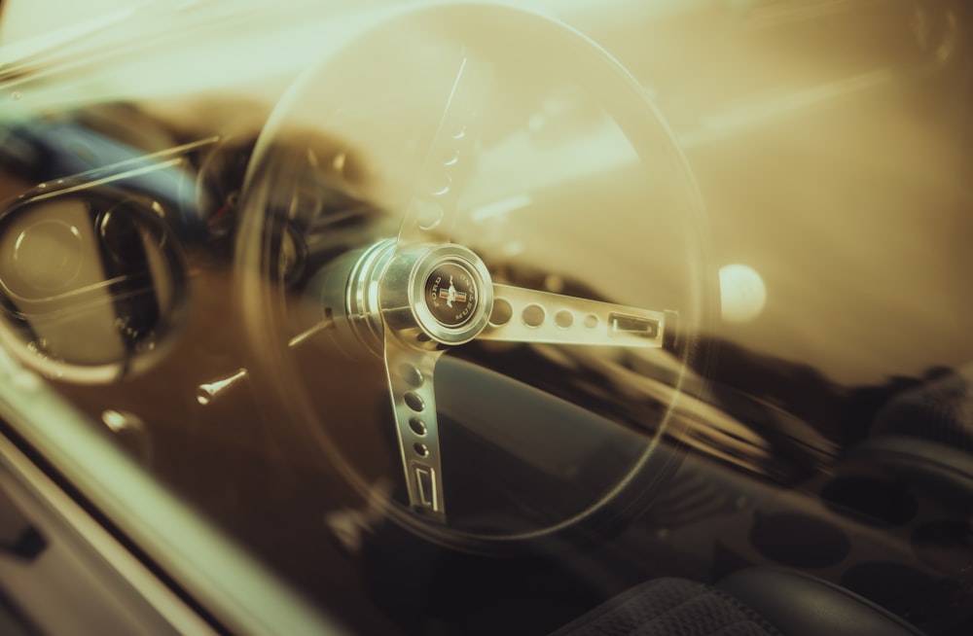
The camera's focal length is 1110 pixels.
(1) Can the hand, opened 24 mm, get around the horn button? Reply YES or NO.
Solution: NO
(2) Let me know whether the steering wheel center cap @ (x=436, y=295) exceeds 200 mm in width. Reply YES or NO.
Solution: NO
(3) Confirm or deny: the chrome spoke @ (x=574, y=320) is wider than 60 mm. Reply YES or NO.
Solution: NO
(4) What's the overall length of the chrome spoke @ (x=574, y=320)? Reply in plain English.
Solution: Approximately 152 mm.
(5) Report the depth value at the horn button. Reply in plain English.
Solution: Depth: 861 mm.
